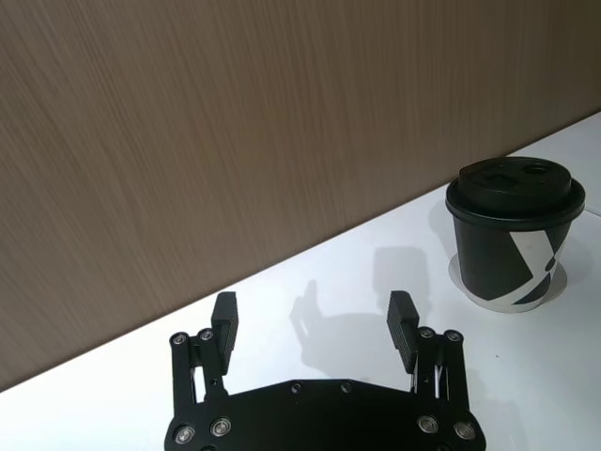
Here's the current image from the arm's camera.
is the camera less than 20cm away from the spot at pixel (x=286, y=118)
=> Nope.
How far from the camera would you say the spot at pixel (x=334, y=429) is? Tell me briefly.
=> The depth is 10.7cm.
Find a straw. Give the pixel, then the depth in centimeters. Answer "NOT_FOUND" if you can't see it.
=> NOT_FOUND
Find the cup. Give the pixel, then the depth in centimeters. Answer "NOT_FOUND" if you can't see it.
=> (x=511, y=236), 24.6cm
